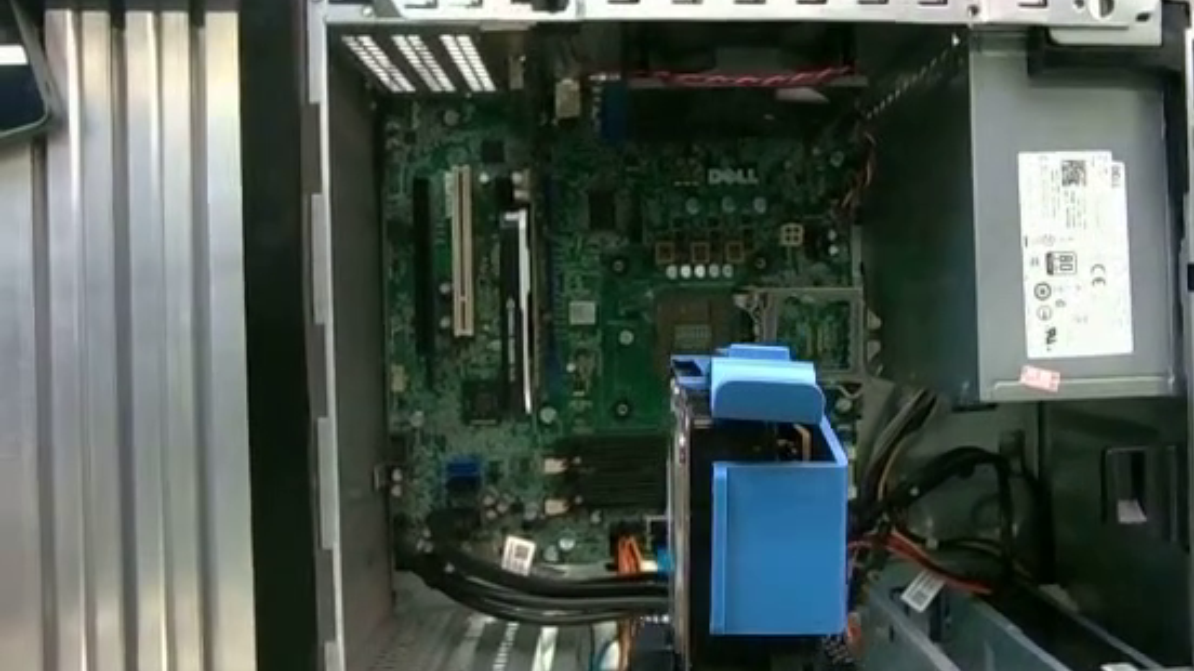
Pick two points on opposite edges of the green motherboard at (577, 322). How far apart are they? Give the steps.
Actual size ~ 24.6 cm
Edges: (388, 329), (866, 313)
Size in pixels = sqrt((866 - 388)**2 + (329 - 313)**2) = 478 px
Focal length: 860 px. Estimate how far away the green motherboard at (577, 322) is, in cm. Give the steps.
Depth = focal length * actual size / size in pixels = 860 * 24.6 / 478 = 44.3 cm
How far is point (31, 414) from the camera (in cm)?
43.8
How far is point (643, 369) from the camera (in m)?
0.447
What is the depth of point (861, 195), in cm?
46.0
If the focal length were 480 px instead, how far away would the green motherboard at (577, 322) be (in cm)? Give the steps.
Depth = focal length * actual size / size in pixels = 480 * 24.6 / 478 = 24.7 cm
